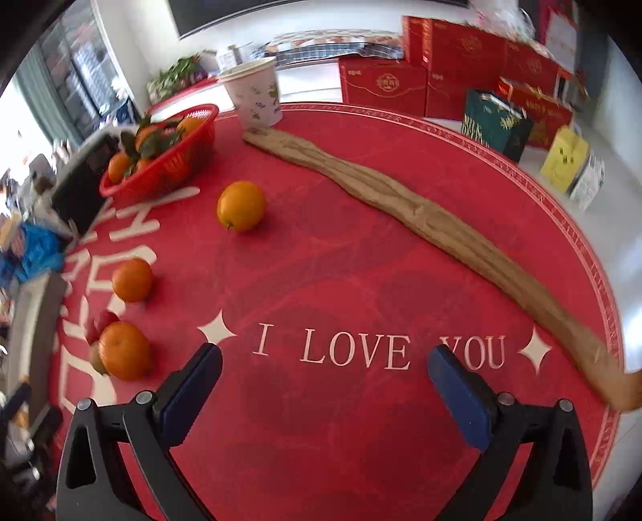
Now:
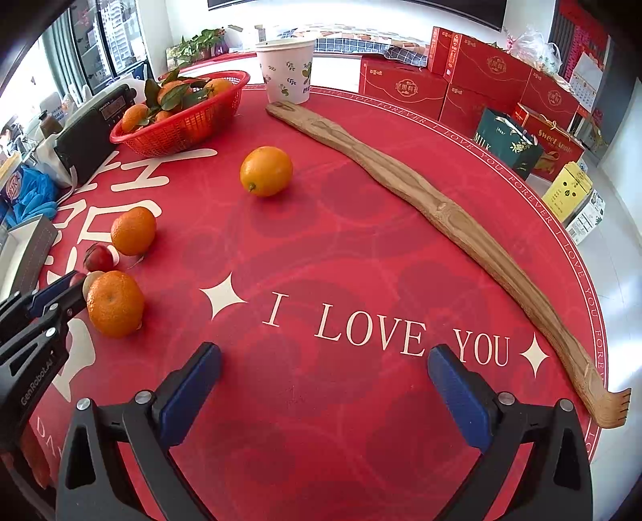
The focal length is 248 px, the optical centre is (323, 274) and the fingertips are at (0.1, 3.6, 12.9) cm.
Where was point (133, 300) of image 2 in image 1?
[139, 343]
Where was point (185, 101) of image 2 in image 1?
[160, 147]
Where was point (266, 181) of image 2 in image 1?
[242, 216]
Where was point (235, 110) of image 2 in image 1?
[212, 144]
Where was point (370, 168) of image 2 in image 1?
[343, 182]
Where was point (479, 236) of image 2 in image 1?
[461, 234]
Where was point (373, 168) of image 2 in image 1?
[345, 182]
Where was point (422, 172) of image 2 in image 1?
[397, 176]
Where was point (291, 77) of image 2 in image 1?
[259, 101]
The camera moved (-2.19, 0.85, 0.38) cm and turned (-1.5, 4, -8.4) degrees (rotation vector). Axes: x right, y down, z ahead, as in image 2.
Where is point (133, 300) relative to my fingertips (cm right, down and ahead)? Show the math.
In image 1: (139, 343)
Lens distortion: too large to triangulate
Estimated depth ~ 10.4 cm
Right of the camera ~ -10.2 cm
Down from the camera ~ 1.4 cm
From the fingertips = (right, down, depth) - fingertips = (-10.2, 1.4, 10.4) - (0.1, 3.6, 12.9) = (-10.3, -2.2, -2.5) cm
Would closing now pinch that exact spot? no
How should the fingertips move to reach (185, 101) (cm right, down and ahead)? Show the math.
In image 1: (160, 147)
Lens distortion: large, but it has little effect on this depth
With the camera's turn undone = (160, 147) rotated by (1.5, -4, 8.4) degrees = (154, 107)
Shift in x = 154 - 185 = -31 px
Pixels from centre = 154 - 323 = -169 px
Depth = (focal length * move right - pixels from centre * move ahead) / shift = (248 * (-2.19) - (-169) * 0.38) / (-31) = (-543.12 - (-64.22)) / (-31) = -478.9 / (-31) = 15.4 cm
Right of the camera ~ -12.2 cm
Down from the camera ~ -15.3 cm
From the fingertips = (right, down, depth) - fingertips = (-12.2, -15.3, 15.4) - (0.1, 3.6, 12.9) = (-12.3, -18.9, 2.5) cm
Would closing now pinch that exact spot? no
